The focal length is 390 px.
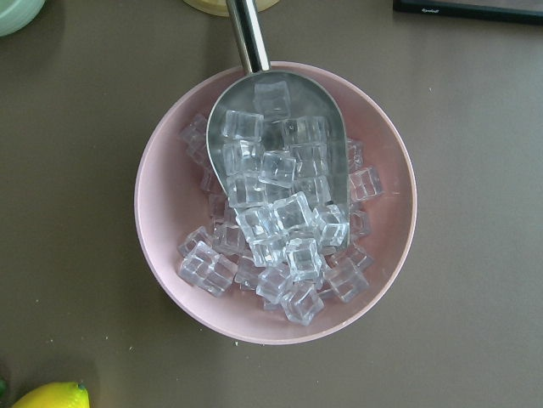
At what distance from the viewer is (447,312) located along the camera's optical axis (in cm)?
37.4

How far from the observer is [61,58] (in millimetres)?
373

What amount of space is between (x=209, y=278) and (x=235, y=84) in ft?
0.479

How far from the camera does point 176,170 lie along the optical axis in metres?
0.316

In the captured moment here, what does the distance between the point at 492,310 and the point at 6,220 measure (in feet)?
1.536

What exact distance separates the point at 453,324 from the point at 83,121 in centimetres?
40.1

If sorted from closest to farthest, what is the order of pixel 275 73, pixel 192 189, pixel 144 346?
pixel 275 73 < pixel 192 189 < pixel 144 346

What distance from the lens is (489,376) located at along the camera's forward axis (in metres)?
0.373

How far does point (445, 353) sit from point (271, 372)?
166 millimetres

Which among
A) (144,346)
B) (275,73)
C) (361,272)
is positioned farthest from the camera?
(144,346)

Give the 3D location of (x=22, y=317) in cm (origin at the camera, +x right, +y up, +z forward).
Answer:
(-23.3, -10.7, 36.4)

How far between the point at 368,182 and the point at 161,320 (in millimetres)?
226

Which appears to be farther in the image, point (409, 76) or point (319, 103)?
point (409, 76)

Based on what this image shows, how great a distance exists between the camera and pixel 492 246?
1.237ft

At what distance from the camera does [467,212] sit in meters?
0.378

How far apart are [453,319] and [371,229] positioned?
134mm

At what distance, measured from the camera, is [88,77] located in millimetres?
373

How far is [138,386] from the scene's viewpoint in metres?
0.364

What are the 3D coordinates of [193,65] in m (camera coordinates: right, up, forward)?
(-0.075, 0.132, 0.376)

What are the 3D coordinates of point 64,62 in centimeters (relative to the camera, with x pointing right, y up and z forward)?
(-19.8, 13.3, 37.3)

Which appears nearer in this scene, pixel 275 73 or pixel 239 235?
pixel 275 73

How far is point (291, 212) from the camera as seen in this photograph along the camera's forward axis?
283 millimetres
